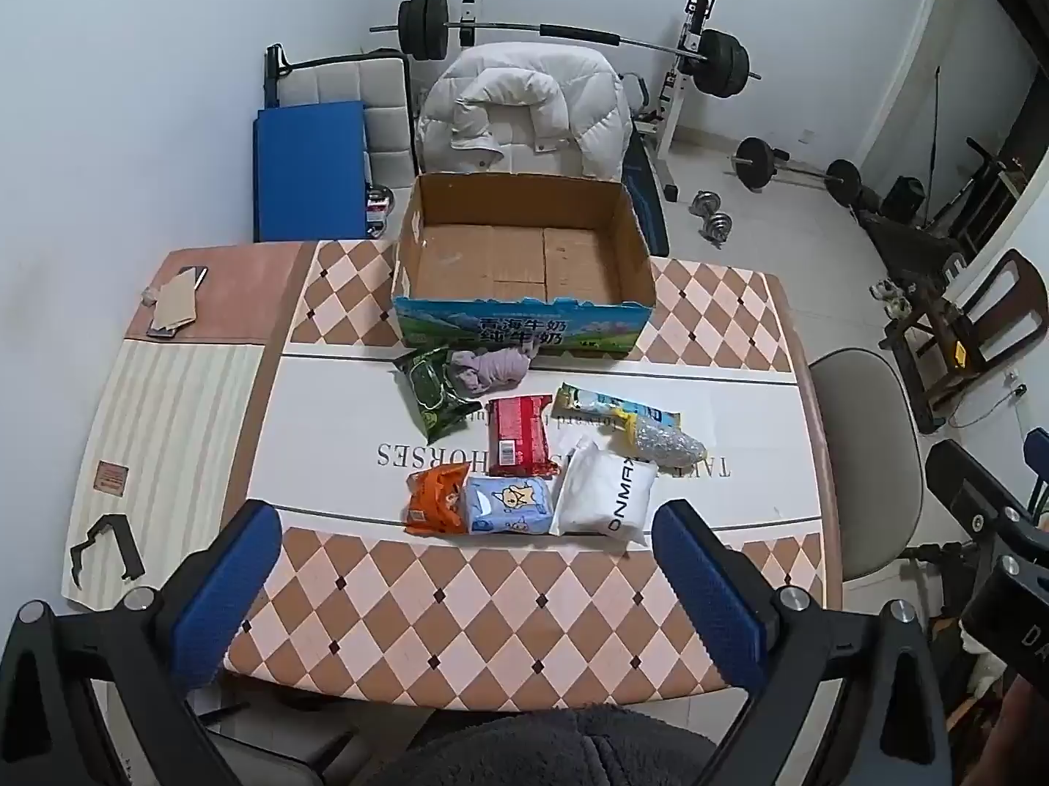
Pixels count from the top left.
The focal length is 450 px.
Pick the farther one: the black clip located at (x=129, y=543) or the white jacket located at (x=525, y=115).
The white jacket.
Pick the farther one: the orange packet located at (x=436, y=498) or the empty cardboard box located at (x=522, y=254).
The empty cardboard box.
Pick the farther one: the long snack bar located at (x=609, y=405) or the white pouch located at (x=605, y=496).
The long snack bar.
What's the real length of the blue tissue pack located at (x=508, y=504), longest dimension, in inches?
4.0 inches.
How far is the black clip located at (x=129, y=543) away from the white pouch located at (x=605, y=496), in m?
0.630 metres.
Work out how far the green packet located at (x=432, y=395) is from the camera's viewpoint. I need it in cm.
54.0 centimetres.
